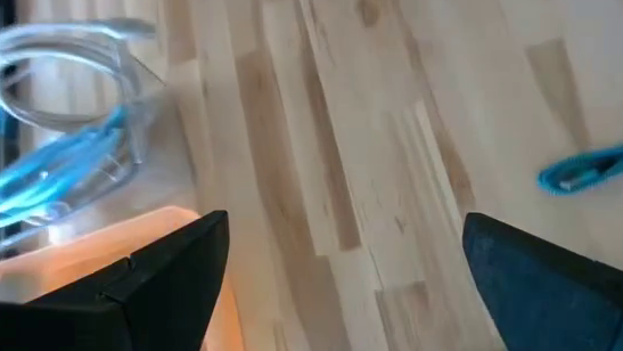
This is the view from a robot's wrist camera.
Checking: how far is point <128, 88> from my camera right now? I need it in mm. 336mm
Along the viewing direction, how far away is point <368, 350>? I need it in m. 0.312m
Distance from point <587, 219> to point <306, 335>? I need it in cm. 25.1cm
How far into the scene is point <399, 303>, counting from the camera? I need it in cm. 31.4cm
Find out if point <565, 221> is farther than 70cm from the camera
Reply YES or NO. NO
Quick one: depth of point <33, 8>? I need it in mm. 526mm
